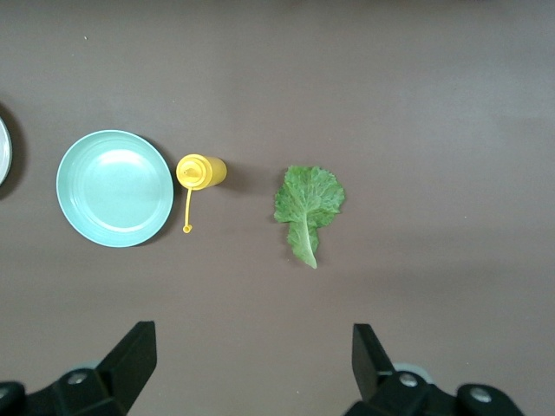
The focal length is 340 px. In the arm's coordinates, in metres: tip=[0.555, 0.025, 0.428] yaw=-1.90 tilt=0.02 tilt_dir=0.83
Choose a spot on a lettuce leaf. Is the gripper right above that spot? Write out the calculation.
Lettuce leaf: at (310, 195)
Where the gripper would land: (275, 217)
Error right in the image ≈ 0.061 m
Error up in the image ≈ 0.039 m
Image right, in the arm's axes = (cos(yaw), sin(yaw)) = (cos(-1.90), sin(-1.90)) = (-0.323, -0.946)
Image up, in the arm's axes = (-sin(yaw), cos(yaw)) = (0.946, -0.323)
Move = error right · image right + error up · image up = 0.061 · (-0.323, -0.946) + 0.039 · (0.946, -0.323) = (0.017, -0.070) m
Target = tip + move = (0.555, 0.025) + (0.017, -0.070) = (0.572, -0.045) m
Distance to move = √(0.017² + (-0.070)²) = 0.072 m
Lined up (within 0.02 m)? 0.072 ≥ 0.02, so no
